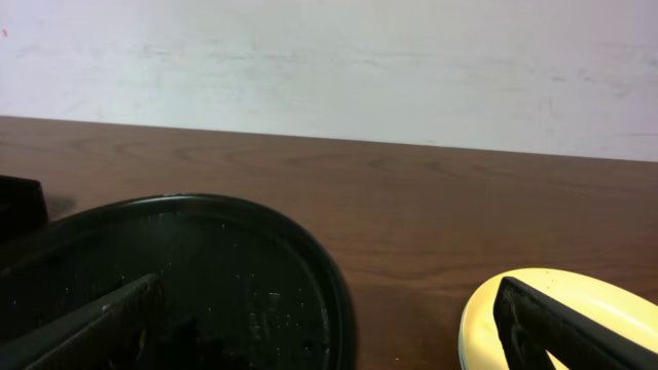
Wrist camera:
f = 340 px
**Tell me the gap between the fingertips and the yellow plate at <624, 312>. Measure in cm.**
27.8 centimeters

